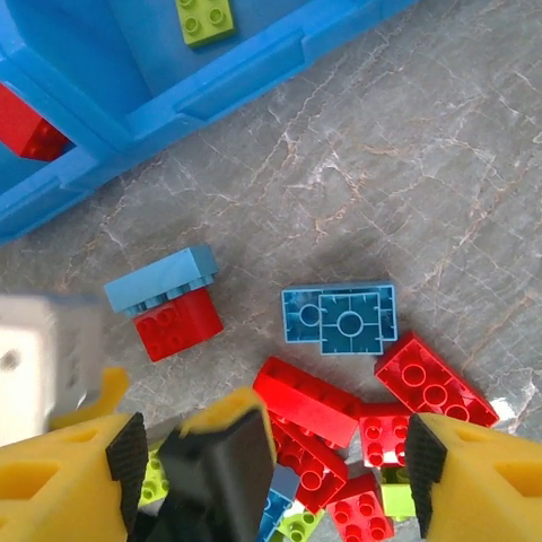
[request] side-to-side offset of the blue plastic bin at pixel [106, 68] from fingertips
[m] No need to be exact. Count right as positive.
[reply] -0.09
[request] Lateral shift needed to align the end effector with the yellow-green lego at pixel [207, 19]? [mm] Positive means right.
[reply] -40
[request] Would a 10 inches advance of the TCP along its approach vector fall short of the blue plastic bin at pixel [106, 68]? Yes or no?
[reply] no
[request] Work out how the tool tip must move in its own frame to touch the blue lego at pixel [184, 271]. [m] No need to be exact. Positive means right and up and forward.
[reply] (-0.05, -0.04, 0.17)
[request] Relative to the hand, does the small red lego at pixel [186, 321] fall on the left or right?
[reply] left
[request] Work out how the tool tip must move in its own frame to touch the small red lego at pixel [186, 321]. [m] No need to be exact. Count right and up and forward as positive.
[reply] (-0.06, -0.08, 0.17)
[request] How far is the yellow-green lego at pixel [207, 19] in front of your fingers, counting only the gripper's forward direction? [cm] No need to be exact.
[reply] 23
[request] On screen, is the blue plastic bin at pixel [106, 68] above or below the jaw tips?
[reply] above
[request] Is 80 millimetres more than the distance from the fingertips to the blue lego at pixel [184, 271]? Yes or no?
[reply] no
